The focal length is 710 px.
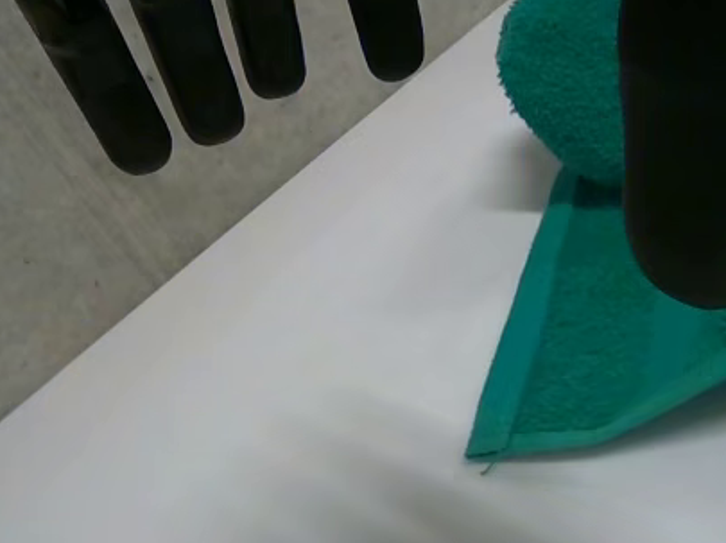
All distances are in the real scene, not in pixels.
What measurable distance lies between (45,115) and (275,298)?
273mm

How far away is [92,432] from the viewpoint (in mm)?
442

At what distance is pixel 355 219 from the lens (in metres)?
0.50

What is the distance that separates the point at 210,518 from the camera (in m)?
0.30

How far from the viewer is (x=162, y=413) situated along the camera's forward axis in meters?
0.41

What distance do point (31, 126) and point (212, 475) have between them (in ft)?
1.23

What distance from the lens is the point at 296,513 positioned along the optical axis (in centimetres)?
27.9

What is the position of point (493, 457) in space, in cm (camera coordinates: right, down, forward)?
(4.6, 6.5, 24.8)

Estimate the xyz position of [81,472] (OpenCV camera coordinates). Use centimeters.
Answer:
(-16.0, 11.4, 40.4)

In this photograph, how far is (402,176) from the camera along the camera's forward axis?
20.68 inches

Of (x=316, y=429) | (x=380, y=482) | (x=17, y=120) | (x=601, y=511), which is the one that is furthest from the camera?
(x=17, y=120)

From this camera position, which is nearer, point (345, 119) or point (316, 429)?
point (316, 429)

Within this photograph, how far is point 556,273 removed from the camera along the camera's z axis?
0.31 metres

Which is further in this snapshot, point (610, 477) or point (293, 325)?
point (293, 325)

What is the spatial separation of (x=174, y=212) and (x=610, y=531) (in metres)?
0.52

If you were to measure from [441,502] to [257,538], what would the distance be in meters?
0.08

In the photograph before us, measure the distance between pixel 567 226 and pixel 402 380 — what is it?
111 millimetres

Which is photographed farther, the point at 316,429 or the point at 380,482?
the point at 316,429

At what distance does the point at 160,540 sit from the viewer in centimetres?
31.0

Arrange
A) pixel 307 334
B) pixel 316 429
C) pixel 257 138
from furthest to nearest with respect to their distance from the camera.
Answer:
pixel 257 138 > pixel 307 334 > pixel 316 429

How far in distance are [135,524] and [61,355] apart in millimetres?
302

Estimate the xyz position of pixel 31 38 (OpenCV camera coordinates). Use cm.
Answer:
(-26.8, -18.9, 56.0)

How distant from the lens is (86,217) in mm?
596
